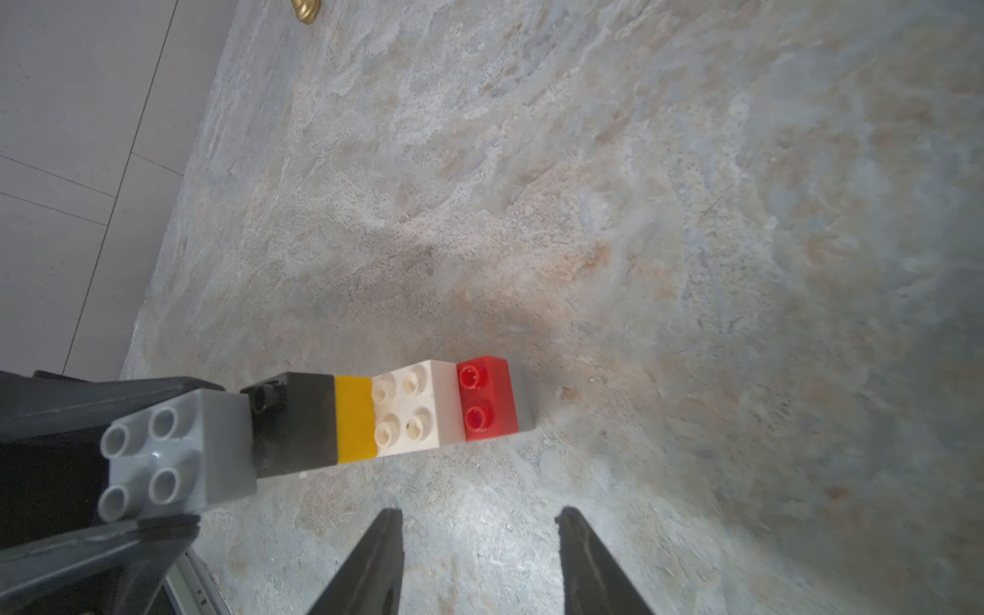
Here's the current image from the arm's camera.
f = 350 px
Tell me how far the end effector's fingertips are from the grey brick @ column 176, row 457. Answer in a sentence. It's 9.8 cm.
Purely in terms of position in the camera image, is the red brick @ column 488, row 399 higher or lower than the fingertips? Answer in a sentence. In the camera image, the red brick @ column 488, row 399 appears higher than the fingertips.
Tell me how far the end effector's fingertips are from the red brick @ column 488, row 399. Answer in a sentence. It's 5.6 cm.
